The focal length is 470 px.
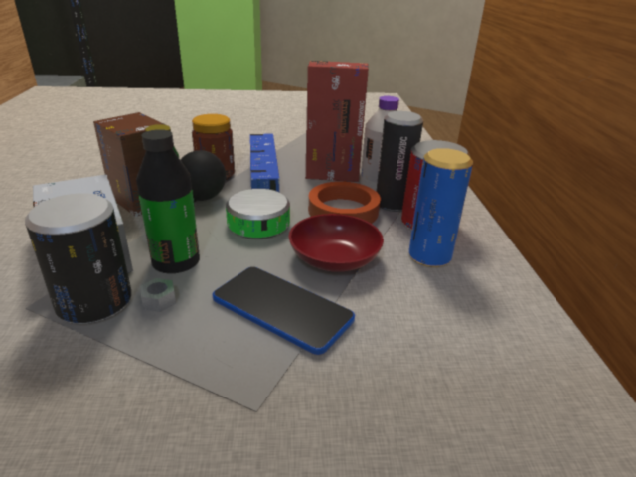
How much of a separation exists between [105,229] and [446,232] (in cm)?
35.8

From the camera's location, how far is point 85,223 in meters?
0.413

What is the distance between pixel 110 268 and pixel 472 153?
1.040 metres

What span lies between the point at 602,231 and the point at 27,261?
2.651 feet

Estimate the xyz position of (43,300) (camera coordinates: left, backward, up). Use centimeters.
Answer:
(28.6, -49.0, -6.5)

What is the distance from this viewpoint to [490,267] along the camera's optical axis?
57.2cm

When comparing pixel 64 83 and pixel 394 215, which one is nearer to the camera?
pixel 394 215

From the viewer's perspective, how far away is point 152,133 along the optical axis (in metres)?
0.481

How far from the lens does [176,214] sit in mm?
502

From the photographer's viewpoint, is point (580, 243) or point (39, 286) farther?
point (580, 243)

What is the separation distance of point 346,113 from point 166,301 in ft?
1.295

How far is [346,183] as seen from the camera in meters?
0.705

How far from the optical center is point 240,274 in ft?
1.726

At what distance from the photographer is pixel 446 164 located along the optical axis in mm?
499

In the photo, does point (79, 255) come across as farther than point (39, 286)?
No

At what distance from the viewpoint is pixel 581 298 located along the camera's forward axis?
0.789 meters

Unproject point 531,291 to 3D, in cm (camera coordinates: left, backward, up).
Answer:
(-24.2, -53.4, -6.0)
